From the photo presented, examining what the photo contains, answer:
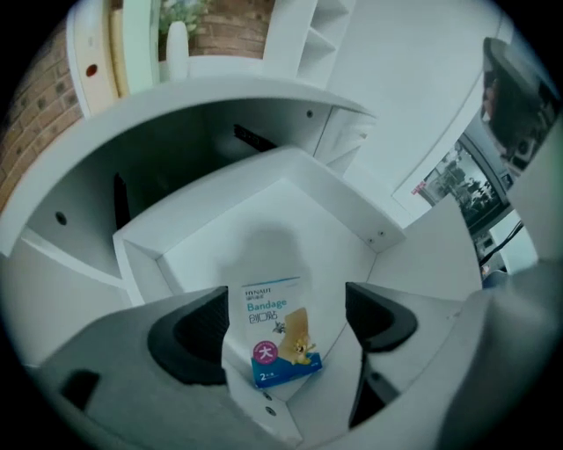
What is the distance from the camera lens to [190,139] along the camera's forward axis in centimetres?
38.7

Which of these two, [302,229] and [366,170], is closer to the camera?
[302,229]

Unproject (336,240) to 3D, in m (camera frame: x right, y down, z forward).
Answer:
(0.104, 0.031, 0.253)

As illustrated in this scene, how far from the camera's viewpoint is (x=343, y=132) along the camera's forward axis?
27.8 cm

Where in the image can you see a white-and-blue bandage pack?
[271,335]

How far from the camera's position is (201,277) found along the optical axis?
170 millimetres

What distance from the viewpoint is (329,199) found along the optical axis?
0.263 meters

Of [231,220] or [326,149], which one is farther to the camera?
[326,149]

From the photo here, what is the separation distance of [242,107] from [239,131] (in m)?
0.067

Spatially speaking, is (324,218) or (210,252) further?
(324,218)

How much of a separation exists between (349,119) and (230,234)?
370 millimetres

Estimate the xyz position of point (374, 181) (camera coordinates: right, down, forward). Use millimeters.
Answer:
(785, -378, 1000)

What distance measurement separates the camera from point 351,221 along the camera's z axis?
0.855ft

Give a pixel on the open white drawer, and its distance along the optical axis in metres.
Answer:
[290,212], 0.257 metres

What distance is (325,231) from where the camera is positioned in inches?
10.07

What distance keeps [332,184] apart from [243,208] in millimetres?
175

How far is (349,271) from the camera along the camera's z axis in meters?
0.229

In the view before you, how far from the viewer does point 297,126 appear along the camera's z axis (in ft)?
0.730

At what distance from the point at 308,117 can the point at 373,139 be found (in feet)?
3.255
